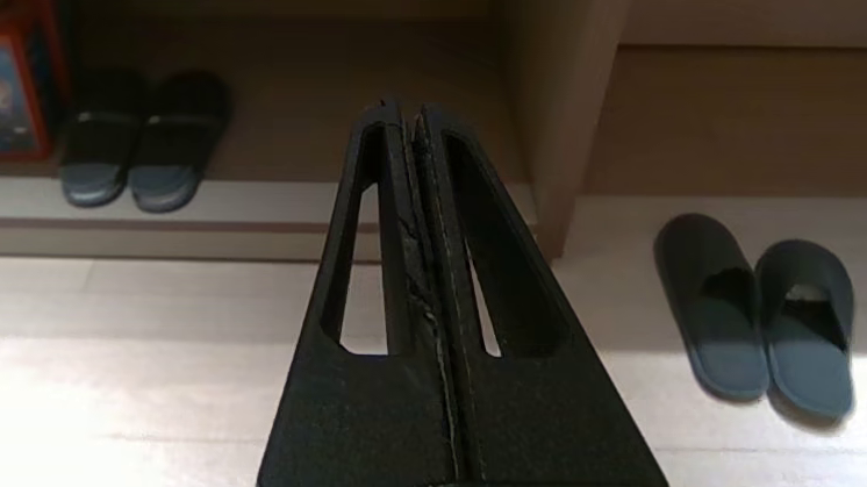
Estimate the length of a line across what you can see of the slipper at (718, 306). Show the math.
True size ≈ 10.4 cm
Endpoints: (678, 321), (758, 293)
Size in pixels = √((758 − 678)² + (321 − 293)²) = 85 px
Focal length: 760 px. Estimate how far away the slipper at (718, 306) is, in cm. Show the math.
Distance from the camera = focal length × true size ÷ size in pixels = 760 × 10.4 ÷ 85 = 93.0 cm
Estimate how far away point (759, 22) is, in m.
1.31
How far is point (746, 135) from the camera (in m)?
1.16
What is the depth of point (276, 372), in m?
0.83
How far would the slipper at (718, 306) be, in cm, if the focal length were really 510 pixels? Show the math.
Distance from the camera = focal length × true size ÷ size in pixels = 510 × 10.4 ÷ 85 = 62.4 cm
